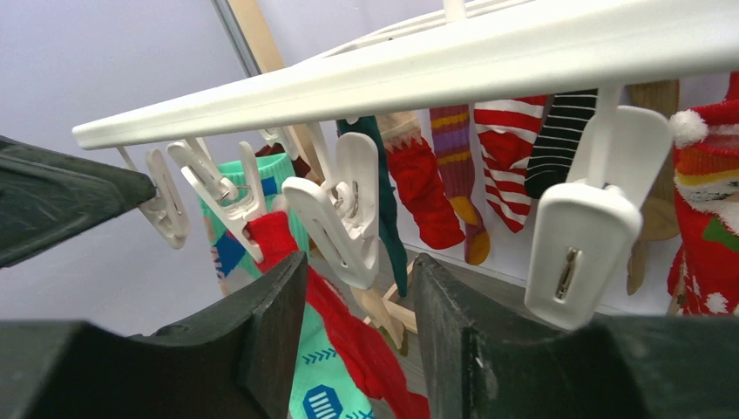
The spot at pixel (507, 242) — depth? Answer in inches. approx. 23.7 in
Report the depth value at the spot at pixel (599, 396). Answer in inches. approx. 1.5 in
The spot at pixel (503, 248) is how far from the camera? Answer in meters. approx. 0.618 m
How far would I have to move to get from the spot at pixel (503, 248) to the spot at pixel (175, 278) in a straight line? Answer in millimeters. approx. 600 mm
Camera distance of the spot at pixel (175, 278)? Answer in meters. approx. 0.716 m
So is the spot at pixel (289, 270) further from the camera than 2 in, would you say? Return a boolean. true
